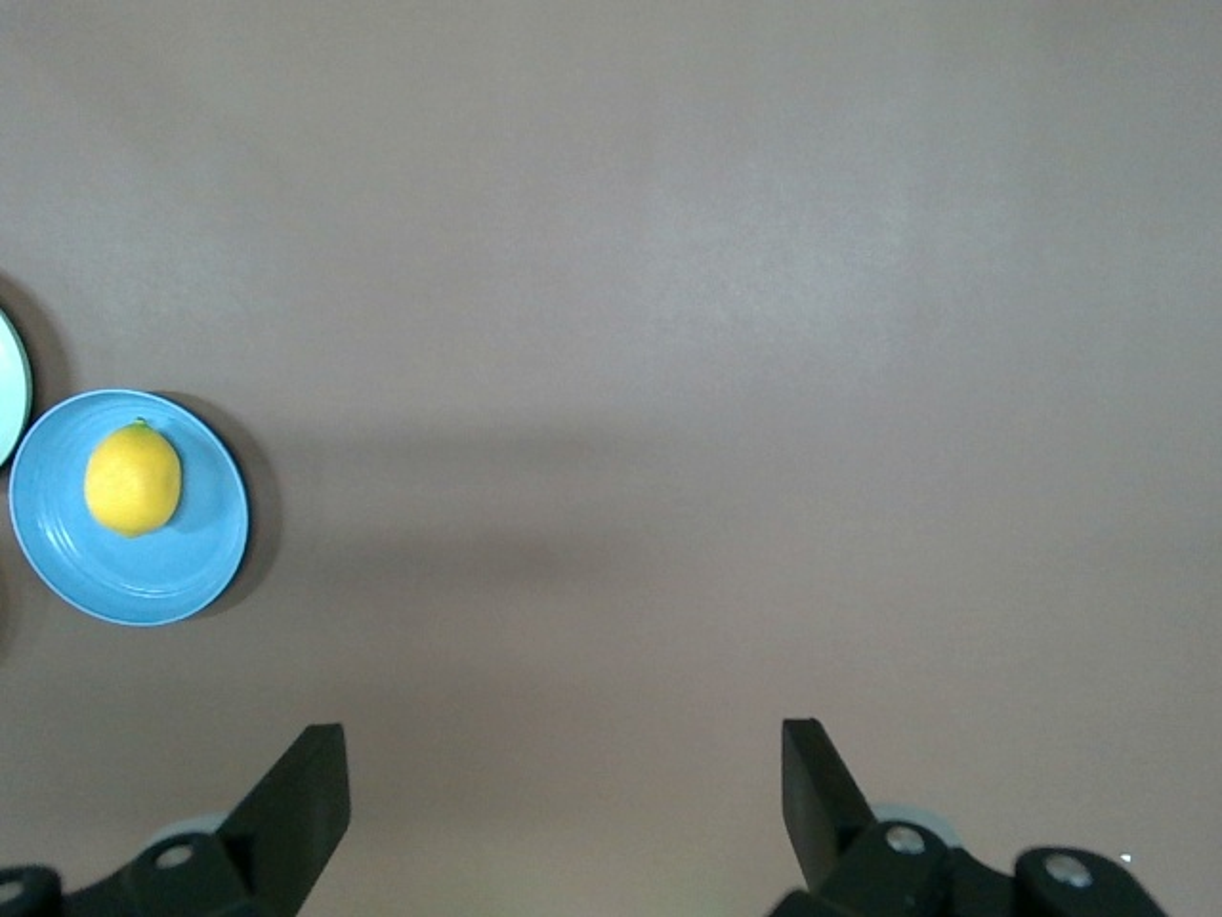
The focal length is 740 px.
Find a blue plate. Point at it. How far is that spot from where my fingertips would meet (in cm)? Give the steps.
Where the fingertips would meet: at (566, 730), depth ≈ 16.4 cm
Blue plate: at (176, 568), depth ≈ 62.0 cm
Ahead = object depth - fingertip depth = 62.0 - 16.4 = 45.6 cm
Right of the fingertips ≈ -36.0 cm
Down from the fingertips ≈ 3.1 cm
Distance = √(ahead² + right² + down²) = √(45.6² + (-36.0)² + 3.1²) = 58.2 cm
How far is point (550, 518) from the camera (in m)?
0.612
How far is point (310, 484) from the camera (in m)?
0.616
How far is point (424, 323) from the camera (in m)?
0.590
